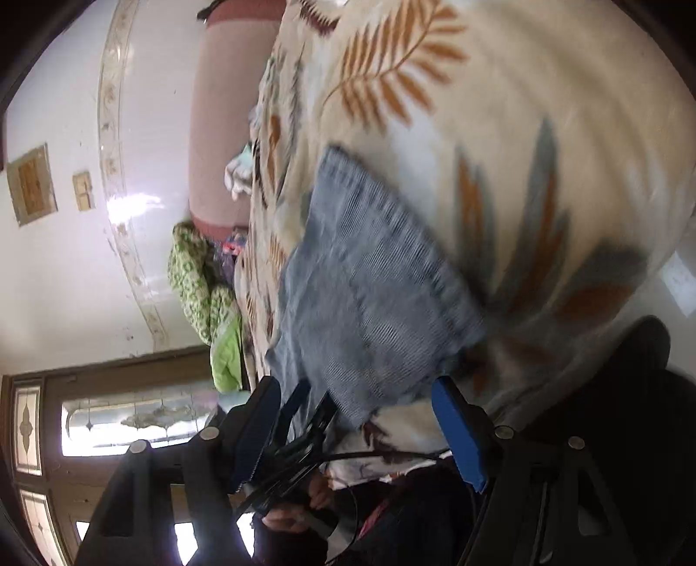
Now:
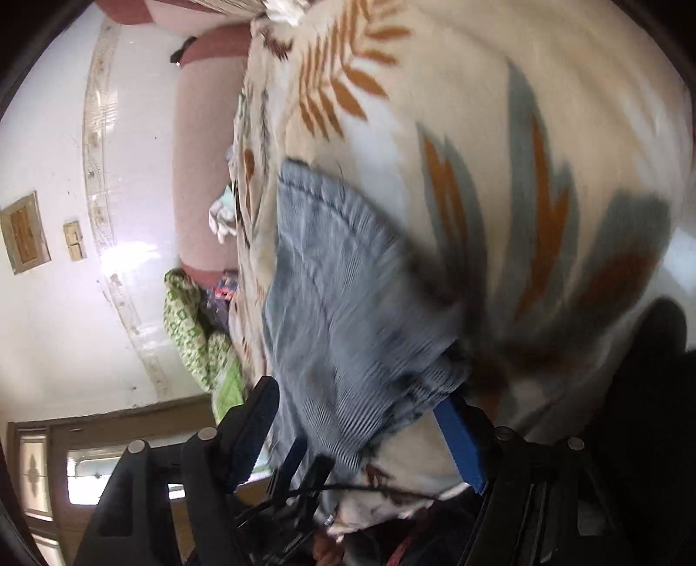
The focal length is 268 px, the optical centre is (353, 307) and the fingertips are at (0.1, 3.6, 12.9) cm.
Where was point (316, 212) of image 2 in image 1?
[356, 201]
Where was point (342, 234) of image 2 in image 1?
[379, 225]
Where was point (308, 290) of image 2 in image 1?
[335, 264]
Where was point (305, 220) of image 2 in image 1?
[342, 205]
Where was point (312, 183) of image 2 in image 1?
[356, 177]
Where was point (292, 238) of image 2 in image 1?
[325, 217]
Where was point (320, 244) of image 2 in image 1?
[355, 228]
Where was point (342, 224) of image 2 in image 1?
[381, 217]
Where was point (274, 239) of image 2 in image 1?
[301, 210]
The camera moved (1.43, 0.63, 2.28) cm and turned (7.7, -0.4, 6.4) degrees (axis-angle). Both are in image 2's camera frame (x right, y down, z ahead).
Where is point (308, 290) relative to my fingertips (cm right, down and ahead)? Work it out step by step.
Same point in image 1: (335, 264)
Lens distortion: small
Corrected for the turn = (335, 264) rotated by (-7.7, 0.4, -6.4) degrees = (334, 302)
Parallax in x = 334 - 308 = 26 px
Pixels from centre = 334 - 353 = -19 px
Depth = (focal length × move right - pixels from centre × move ahead) / parallax = (268 × 1.43 - (-19) × 2.28) / 26 = (383.24 - (-43.32)) / 26 = 426.56 / 26 = 16.4 cm
Right of the camera = (x - centre x) × depth / focal length = (308 - 353) × 16.4 / 268 = -2.8 cm
Down from the camera = (y - centre y) × depth / focal length = (290 - 307) × 16.4 / 268 = -1.0 cm
From the fingertips = (right, down, depth) - fingertips = (-2.8, -1.0, 16.4) - (0.1, 3.6, 12.9) = (-2.9, -4.6, 3.5) cm
Between the fingers? no
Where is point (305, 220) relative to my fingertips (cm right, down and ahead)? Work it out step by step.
Same point in image 1: (342, 205)
Lens distortion: too large to triangulate
Depth by eye ≈ 15.4 cm
Right of the camera ≈ -2.9 cm
Down from the camera ≈ -5.2 cm
From the fingertips = (right, down, depth) - fingertips = (-2.9, -5.2, 15.4) - (0.1, 3.6, 12.9) = (-3.0, -8.8, 2.5) cm
Between the fingers? no
